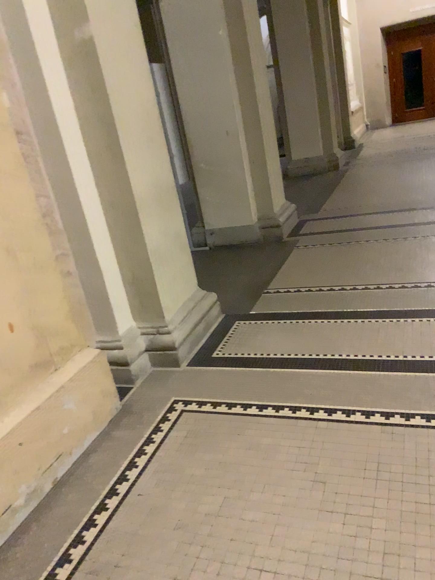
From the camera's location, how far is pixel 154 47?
115 inches

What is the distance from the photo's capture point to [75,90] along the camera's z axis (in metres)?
2.51

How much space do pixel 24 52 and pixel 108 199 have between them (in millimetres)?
816

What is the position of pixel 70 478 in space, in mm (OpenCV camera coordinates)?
(-633, 842, 2086)

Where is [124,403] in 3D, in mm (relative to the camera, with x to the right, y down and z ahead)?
(-489, 638, 2568)

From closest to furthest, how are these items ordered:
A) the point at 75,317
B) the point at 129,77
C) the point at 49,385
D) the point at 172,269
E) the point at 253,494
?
the point at 253,494
the point at 49,385
the point at 75,317
the point at 129,77
the point at 172,269

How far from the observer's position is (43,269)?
2.11m

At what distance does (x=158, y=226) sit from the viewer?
2.89 meters

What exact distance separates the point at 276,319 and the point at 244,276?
106 centimetres

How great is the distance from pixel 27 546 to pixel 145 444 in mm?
617

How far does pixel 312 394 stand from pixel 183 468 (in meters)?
0.73

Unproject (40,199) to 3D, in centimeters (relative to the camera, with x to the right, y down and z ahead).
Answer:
(-77, -37, 210)

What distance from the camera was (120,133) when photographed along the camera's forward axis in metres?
2.54

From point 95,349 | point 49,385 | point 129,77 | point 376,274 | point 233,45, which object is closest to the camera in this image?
point 49,385

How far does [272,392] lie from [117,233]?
1230 mm

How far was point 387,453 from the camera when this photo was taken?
186 centimetres

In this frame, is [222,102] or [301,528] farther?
[222,102]

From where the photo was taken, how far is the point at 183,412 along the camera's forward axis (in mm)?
2404

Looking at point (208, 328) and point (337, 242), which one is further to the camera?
point (337, 242)

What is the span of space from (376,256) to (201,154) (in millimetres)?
2082

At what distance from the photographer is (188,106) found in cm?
486

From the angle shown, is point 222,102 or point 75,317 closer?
point 75,317

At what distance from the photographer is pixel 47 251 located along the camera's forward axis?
2.13 m
